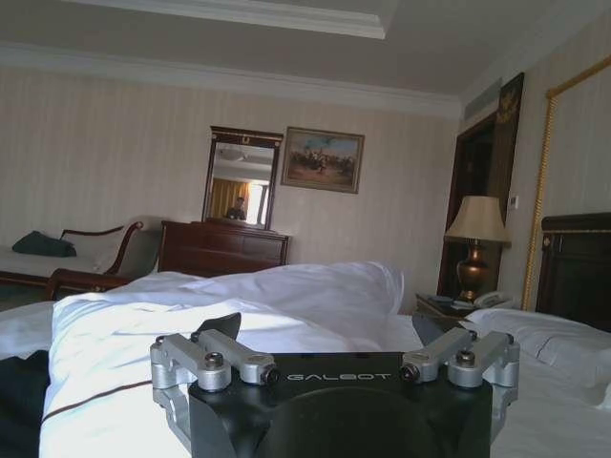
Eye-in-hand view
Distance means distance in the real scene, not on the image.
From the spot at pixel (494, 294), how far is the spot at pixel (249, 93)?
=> Around 294 cm.
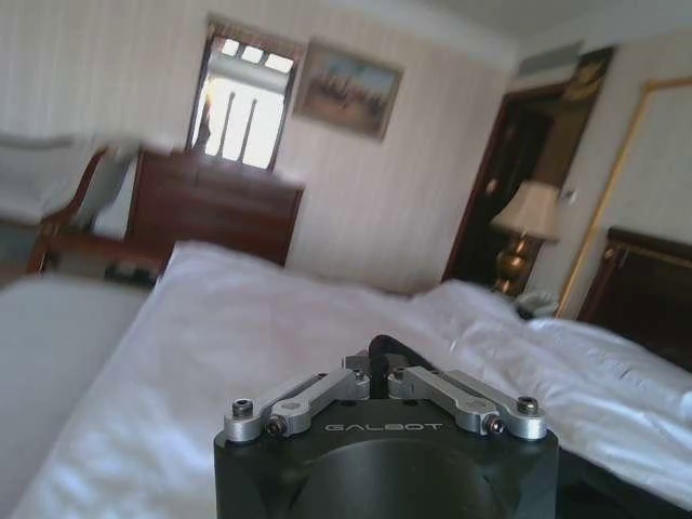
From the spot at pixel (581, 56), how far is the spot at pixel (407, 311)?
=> Around 233 cm.
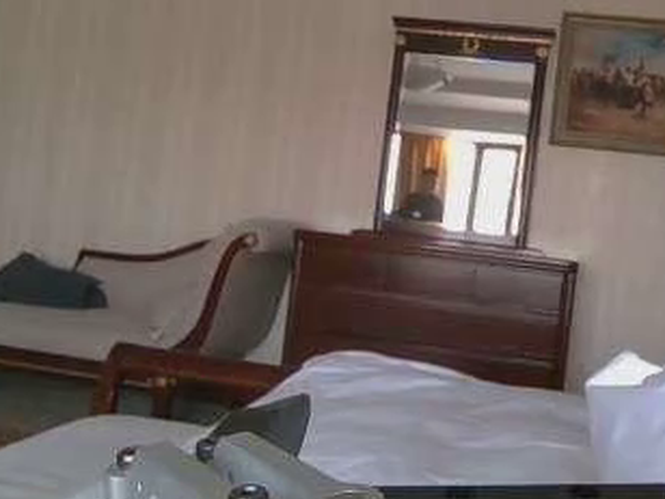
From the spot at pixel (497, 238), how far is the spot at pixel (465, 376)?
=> Around 200 cm.
